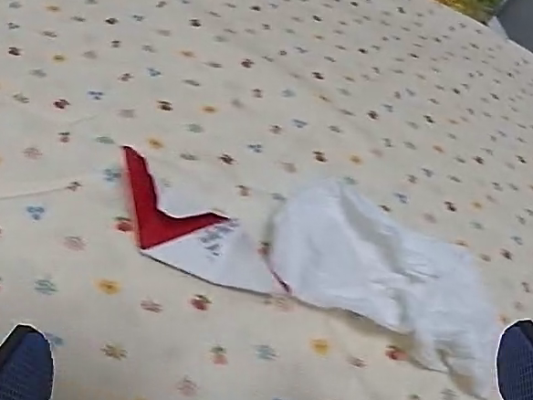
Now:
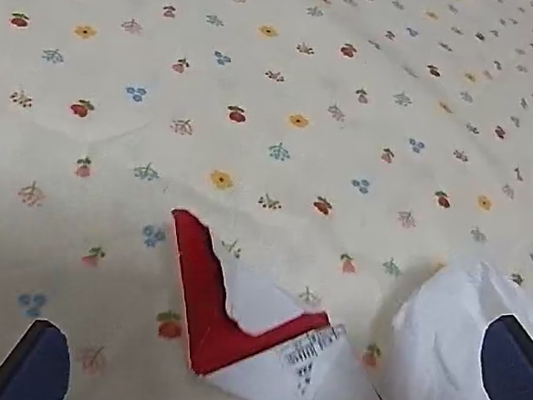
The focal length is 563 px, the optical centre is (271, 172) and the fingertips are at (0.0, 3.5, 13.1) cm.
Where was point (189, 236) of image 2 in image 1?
[135, 167]
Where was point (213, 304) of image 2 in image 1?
[152, 207]
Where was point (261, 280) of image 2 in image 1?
[183, 198]
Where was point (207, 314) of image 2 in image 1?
[148, 212]
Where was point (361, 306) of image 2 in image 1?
[254, 216]
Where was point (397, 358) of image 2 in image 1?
[278, 240]
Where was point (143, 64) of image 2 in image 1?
[100, 77]
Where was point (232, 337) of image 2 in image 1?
[164, 226]
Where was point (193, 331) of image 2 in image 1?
[139, 223]
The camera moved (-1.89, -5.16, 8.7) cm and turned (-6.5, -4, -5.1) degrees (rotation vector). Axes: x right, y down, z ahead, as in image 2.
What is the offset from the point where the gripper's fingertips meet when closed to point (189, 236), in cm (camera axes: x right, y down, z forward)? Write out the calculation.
Same point in image 1: (135, 167)
Lens distortion: small
Corrected for the turn = (135, 167) rotated by (6.5, 4, 5.1) degrees = (179, 93)
Shift in y = 93 - 236 = -143 px
Pixels from centre = 93 - 172 = -79 px
Depth = (focal length * move down - pixels from centre * move ahead) / shift = (563 * (-5.16) - (-79) * 8.7) / (-143) = (-2905.08 - (-687.3)) / (-143) = -2217.78 / (-143) = 15.5 cm
Right of the camera = (x - centre x) * depth / focal length = (189 - 271) * 15.5 / 563 = -2.3 cm
Down from the camera = (y - centre y) * depth / focal length = (236 - 172) * 15.5 / 563 = 1.8 cm
Offset = (right, down, depth) - fingertips = (-2.3, 1.8, 15.5) - (0.0, 3.5, 13.1) = (-2.3, -1.7, 2.4) cm
Between the fingers? no
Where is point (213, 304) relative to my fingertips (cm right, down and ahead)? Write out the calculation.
Same point in image 1: (152, 207)
Lens distortion: small
Corrected for the turn = (152, 207) rotated by (6.5, 4, 5.1) degrees = (193, 134)
Shift in y = 134 - 304 = -170 px
Pixels from centre = 134 - 172 = -38 px
Depth = (focal length * move down - pixels from centre * move ahead) / shift = (563 * (-5.16) - (-38) * 8.7) / (-170) = (-2905.08 - (-330.6)) / (-170) = -2574.48 / (-170) = 15.1 cm
Right of the camera = (x - centre x) * depth / focal length = (213 - 271) * 15.1 / 563 = -1.6 cm
Down from the camera = (y - centre y) * depth / focal length = (304 - 172) * 15.1 / 563 = 3.5 cm
Offset = (right, down, depth) - fingertips = (-1.6, 3.5, 15.1) - (0.0, 3.5, 13.1) = (-1.6, 0.0, 2.0) cm
Between the fingers? no
